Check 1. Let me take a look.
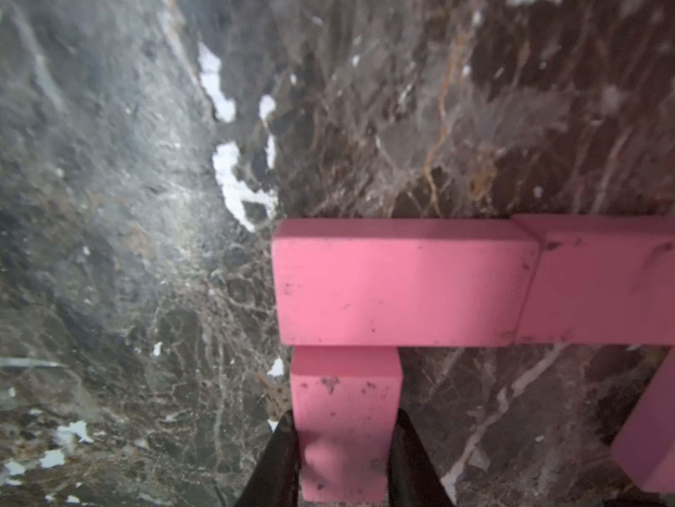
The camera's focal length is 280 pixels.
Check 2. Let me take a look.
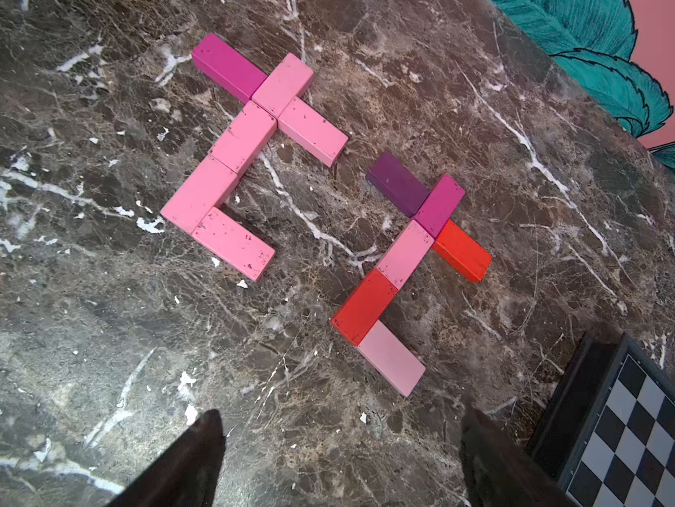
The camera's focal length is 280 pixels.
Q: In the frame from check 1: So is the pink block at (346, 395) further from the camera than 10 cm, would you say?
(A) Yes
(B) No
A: B
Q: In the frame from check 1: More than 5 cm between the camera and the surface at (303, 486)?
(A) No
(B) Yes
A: B
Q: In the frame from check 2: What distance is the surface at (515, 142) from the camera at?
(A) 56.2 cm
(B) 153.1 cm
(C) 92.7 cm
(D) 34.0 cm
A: D
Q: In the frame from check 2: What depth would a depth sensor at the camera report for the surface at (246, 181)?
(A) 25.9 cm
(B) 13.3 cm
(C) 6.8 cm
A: A
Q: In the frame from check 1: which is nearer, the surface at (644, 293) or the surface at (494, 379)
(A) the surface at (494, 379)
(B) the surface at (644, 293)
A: B
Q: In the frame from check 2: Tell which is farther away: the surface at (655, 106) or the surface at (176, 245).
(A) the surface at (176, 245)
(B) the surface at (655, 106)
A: B
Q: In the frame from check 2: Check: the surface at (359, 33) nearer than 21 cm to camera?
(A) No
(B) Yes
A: A
